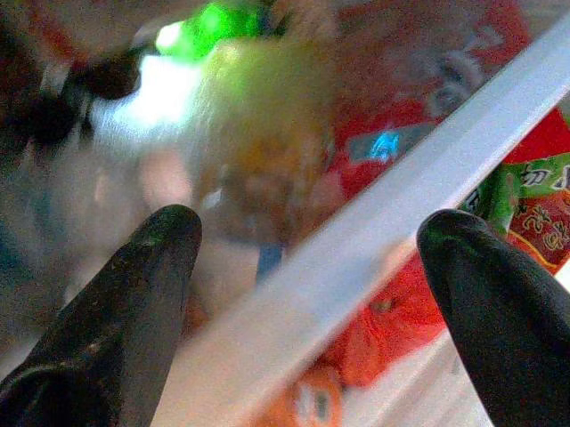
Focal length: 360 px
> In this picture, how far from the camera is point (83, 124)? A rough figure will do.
24cm.
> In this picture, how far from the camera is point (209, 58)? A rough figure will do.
32cm.
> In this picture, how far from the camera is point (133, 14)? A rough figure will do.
21cm.
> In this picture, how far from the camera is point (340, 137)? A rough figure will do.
28cm.
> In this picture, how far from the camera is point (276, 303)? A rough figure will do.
12cm.
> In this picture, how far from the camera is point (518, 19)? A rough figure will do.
28cm.
